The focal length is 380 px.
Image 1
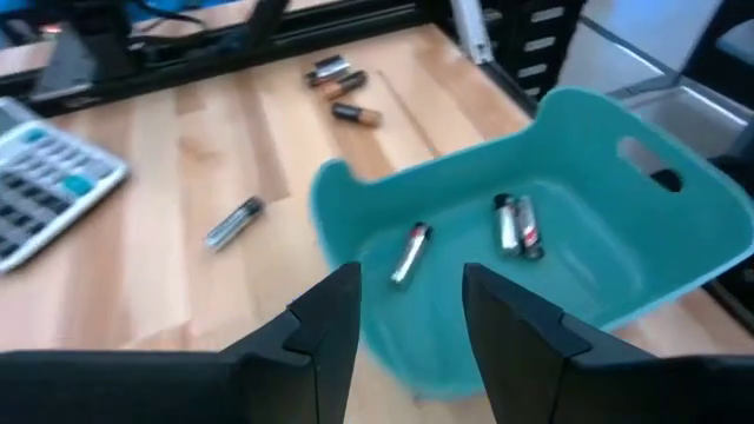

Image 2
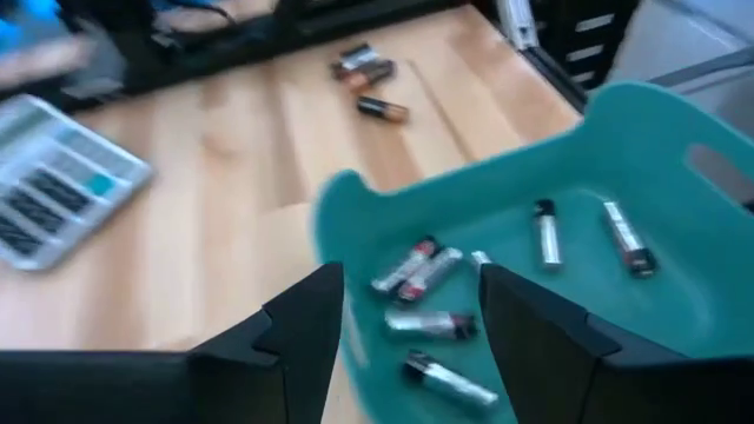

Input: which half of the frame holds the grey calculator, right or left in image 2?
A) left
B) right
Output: A
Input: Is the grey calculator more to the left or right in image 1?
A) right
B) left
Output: B
